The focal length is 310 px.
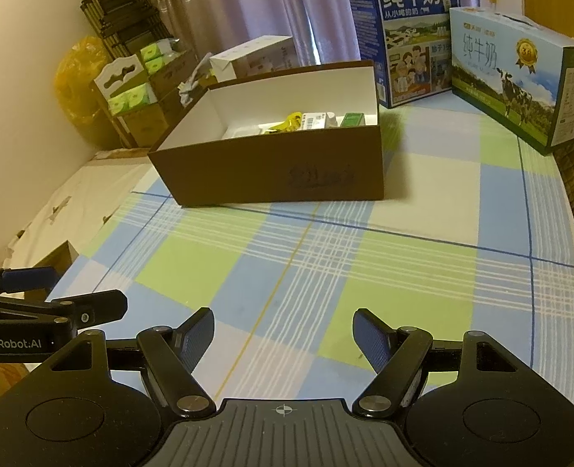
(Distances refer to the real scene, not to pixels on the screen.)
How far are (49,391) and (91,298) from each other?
11.6 cm

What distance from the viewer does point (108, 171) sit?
137.3 centimetres

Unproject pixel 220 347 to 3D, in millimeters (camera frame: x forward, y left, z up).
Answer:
(320, 73, -125)

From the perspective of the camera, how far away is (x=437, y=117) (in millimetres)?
518

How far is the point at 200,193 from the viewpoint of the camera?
0.476 m

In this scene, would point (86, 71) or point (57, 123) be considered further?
point (57, 123)

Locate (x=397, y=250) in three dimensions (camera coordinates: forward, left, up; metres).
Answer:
(0.354, -0.132, -0.019)

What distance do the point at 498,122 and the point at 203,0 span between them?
5.668ft

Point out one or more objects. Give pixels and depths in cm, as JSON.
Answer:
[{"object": "open brown cardboard box", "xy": [272, 168], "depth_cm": 40.7}]

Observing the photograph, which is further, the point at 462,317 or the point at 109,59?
the point at 109,59

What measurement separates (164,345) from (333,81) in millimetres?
555

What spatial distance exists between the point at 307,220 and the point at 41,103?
5.672 ft

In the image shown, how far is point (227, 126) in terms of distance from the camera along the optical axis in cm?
65.0

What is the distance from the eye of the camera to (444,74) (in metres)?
0.546

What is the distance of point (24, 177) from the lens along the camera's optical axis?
1233 millimetres

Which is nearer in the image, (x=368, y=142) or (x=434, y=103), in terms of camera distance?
(x=368, y=142)

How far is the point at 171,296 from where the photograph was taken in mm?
386

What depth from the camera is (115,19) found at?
1.341m
